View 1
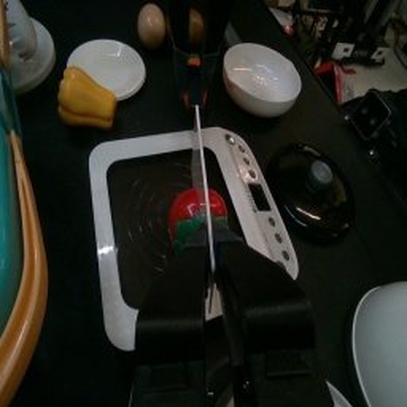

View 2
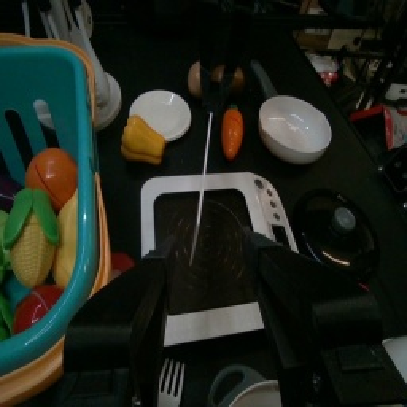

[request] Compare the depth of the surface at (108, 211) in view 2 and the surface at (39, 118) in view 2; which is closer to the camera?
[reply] Pretty sure it's the surface at (39, 118) in view 2.
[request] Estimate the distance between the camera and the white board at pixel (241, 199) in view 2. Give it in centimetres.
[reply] Approximately 32.0 cm.
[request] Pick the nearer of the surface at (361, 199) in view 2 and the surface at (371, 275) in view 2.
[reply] The surface at (371, 275) in view 2 is the nearer one.
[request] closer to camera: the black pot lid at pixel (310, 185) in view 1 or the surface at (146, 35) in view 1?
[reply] Pretty sure it's the black pot lid at pixel (310, 185) in view 1.
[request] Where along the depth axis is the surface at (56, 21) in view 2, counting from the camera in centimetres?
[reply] 29.8 cm from the camera.
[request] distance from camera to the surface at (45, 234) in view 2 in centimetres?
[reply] That's 22.7 cm.
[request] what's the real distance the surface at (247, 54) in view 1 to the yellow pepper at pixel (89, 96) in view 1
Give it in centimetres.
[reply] Around 23.5 cm, point to point.
